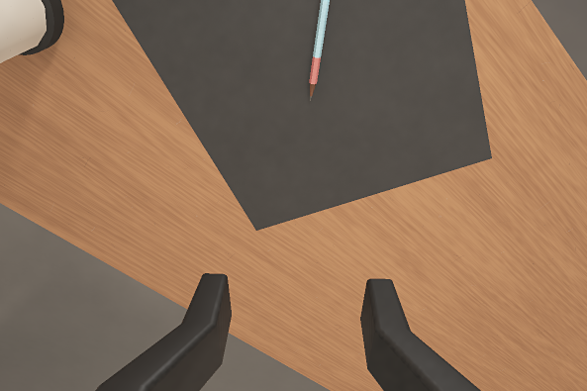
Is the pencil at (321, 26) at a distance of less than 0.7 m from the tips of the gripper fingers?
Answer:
yes
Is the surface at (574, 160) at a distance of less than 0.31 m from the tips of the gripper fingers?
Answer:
no
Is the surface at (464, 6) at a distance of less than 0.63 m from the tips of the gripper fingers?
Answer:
yes
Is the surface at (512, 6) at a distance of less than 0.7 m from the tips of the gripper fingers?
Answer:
yes
